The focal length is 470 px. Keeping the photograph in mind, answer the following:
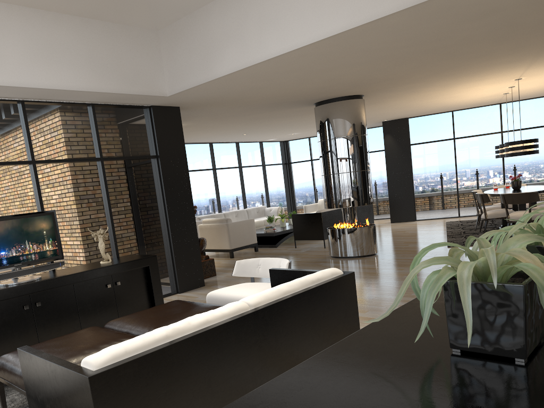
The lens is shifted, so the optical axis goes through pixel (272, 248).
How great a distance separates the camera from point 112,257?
20.7 feet

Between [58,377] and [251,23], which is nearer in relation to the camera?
[58,377]

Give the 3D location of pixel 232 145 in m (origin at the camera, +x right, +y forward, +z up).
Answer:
(-1.12, 13.23, 2.92)

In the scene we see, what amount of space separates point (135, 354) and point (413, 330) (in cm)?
146

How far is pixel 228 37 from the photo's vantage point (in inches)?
206

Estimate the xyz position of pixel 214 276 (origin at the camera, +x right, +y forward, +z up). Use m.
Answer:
(-0.99, 8.06, -0.47)

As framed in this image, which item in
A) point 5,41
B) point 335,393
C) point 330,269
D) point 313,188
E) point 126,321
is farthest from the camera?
point 313,188

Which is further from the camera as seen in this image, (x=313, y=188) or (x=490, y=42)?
(x=313, y=188)

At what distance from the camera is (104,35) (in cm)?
550

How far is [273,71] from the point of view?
5480 mm

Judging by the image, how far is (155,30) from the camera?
6009 millimetres

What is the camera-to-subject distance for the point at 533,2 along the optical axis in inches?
162

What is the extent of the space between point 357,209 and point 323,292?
25.5 ft

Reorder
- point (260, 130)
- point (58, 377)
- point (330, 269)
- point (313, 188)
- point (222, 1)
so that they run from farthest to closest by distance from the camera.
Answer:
point (313, 188), point (260, 130), point (222, 1), point (330, 269), point (58, 377)

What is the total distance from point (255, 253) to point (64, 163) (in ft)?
16.5

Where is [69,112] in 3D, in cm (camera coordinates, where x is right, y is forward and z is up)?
(-253, 585, 171)

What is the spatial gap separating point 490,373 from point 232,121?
8.88m

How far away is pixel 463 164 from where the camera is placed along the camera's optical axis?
12.1m

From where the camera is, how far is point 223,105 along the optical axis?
7.29 m

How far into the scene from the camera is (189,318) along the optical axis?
2.46 meters

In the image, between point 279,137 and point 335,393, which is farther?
point 279,137

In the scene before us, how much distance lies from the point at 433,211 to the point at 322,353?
12320 millimetres

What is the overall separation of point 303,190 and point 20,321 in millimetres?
11045
